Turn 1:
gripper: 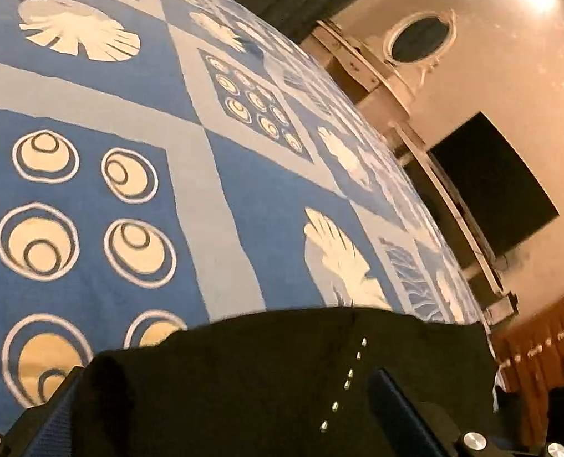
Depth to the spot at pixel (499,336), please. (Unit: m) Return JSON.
{"estimate_m": 1.4}
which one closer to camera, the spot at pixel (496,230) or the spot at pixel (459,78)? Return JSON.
{"estimate": "spot at pixel (496,230)"}
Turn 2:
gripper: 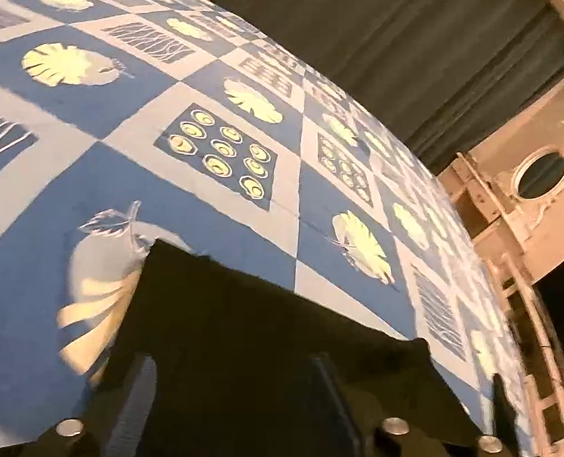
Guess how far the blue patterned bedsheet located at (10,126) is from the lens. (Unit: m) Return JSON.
{"estimate_m": 0.2}
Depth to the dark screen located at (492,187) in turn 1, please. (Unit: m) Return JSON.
{"estimate_m": 1.7}
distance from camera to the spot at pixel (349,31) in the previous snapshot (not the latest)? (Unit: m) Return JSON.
{"estimate_m": 3.0}
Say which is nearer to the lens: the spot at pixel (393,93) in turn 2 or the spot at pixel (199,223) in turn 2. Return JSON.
{"estimate": "spot at pixel (199,223) in turn 2"}
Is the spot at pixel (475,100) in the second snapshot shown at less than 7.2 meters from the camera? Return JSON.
{"estimate": true}
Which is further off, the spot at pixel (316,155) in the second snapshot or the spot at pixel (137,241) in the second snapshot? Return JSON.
{"estimate": "spot at pixel (316,155) in the second snapshot"}
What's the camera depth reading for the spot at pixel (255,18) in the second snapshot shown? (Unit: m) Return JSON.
{"estimate_m": 2.7}
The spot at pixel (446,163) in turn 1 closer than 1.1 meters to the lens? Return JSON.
{"estimate": false}
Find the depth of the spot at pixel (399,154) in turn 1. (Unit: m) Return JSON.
{"estimate_m": 2.1}
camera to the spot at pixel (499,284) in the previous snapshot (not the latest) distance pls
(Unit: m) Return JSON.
{"estimate_m": 1.6}
